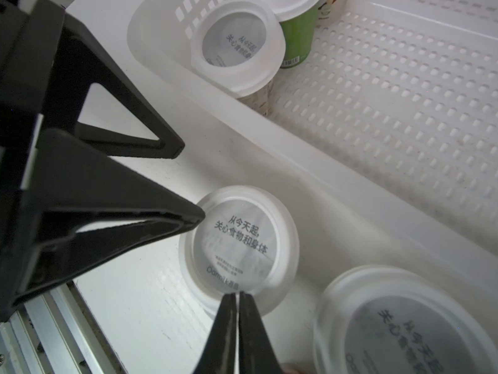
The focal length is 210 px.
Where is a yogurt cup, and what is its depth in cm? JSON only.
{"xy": [237, 39], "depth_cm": 16.3}
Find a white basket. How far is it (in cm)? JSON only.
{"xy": [406, 96], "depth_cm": 19.8}
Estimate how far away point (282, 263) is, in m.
0.112
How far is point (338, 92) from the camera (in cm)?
21.4
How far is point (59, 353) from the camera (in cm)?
20.1
